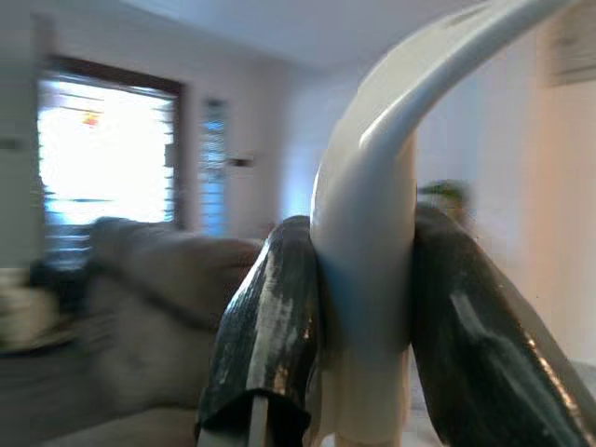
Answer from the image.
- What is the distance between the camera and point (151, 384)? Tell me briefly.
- That's 0.864 m.
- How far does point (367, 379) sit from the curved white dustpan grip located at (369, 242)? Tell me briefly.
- Straight line: 0.034 m.
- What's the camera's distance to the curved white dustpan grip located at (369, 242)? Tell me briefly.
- That's 0.069 m.
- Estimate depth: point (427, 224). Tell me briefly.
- 0.072 m.
